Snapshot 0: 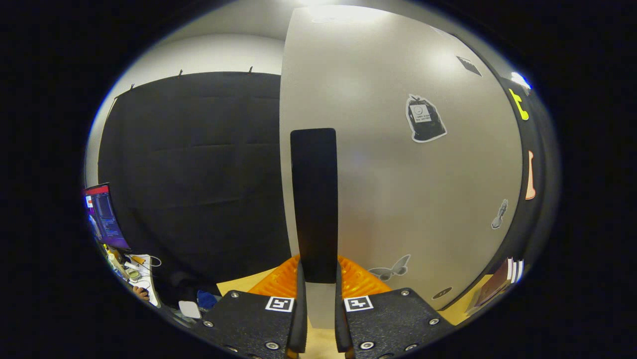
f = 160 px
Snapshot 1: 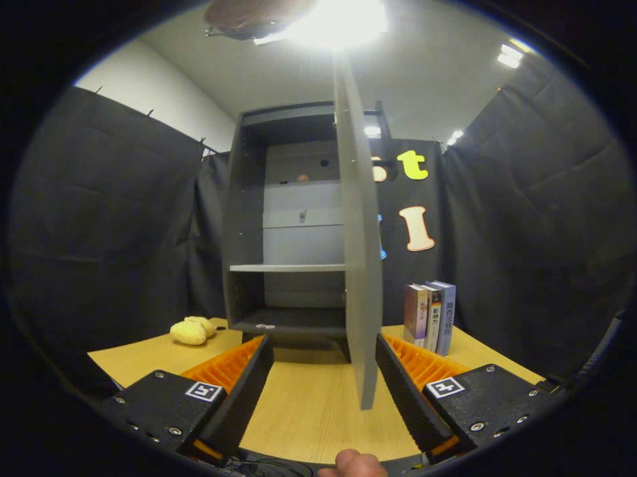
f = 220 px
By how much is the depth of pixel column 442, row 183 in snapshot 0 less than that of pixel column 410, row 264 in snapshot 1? 39.3 in
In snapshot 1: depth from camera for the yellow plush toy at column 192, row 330 23.5 in
